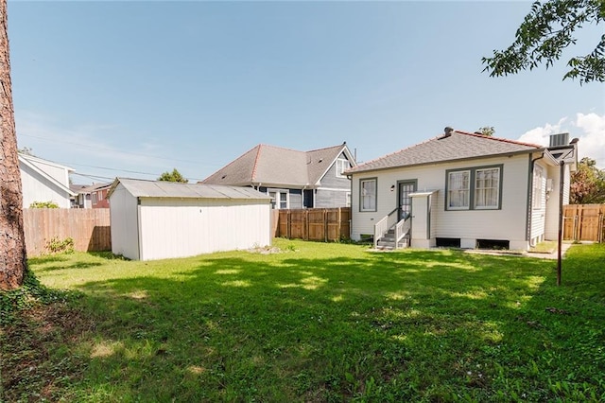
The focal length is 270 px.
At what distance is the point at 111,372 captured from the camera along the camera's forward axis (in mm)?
2596

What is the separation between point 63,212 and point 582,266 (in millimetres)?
17156

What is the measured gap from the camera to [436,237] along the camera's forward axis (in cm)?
1163

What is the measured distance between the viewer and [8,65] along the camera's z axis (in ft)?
12.8

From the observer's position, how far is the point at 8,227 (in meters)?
3.75

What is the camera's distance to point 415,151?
13.2 metres

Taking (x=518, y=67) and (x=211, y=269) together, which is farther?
(x=211, y=269)

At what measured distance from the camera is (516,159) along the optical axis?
32.3 feet

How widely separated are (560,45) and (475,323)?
5148mm

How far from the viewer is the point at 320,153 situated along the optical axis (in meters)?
23.1

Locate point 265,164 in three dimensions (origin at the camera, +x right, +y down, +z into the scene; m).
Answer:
(-2.82, -2.82, 20.19)

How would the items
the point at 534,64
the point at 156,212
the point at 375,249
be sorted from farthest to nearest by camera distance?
the point at 375,249
the point at 156,212
the point at 534,64

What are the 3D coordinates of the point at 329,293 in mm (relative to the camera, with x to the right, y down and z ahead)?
(507, 1735, 5039)

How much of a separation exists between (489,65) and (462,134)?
28.6ft

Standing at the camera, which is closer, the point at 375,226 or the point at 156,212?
the point at 156,212

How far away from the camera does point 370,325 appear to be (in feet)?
11.8

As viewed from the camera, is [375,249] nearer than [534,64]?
No

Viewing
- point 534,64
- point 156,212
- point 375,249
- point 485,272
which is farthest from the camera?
point 375,249

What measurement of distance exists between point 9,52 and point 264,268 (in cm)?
630

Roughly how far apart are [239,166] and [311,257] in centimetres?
1402

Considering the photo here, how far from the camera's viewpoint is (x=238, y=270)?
724 centimetres

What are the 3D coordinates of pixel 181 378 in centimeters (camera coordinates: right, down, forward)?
(-113, 166, 251)

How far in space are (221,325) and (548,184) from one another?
609 inches
